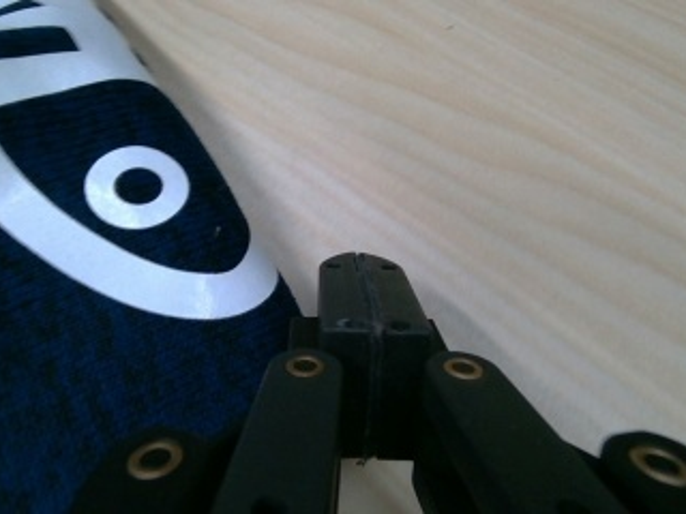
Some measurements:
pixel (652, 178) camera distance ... 136mm
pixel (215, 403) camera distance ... 86mm
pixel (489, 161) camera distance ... 139mm
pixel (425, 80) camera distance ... 150mm
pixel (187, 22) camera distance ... 160mm
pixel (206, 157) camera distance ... 127mm
